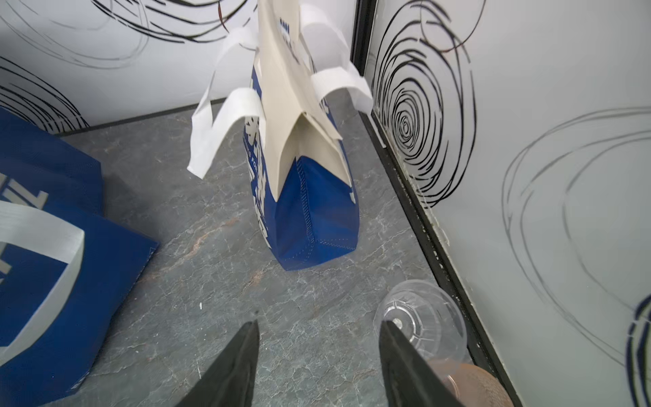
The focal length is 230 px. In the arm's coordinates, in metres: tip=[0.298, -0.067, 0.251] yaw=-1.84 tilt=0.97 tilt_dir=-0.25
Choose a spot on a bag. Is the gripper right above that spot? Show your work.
Bag: pixel (299, 171)
Where the gripper would land: (325, 337)
Offset right in the image ~ -0.022 m
Offset up in the image ~ 0.127 m
Image right, in the arm's axes = (cos(yaw), sin(yaw)) = (cos(-1.84), sin(-1.84)) = (-0.266, -0.964)
Image up, in the arm's axes = (-sin(yaw), cos(yaw)) = (0.964, -0.266)
Move = offset right * image right + offset up * image up = -0.022 * (-0.266, -0.964) + 0.127 * (0.964, -0.266) = (0.128, -0.013) m
Target = tip + move = (0.298, -0.067) + (0.128, -0.013) = (0.426, -0.080) m
Distance to move = sqrt(0.128**2 + (-0.013)**2) = 0.129 m
Lined up (within 0.02 m)? 0.129 >= 0.02, so no
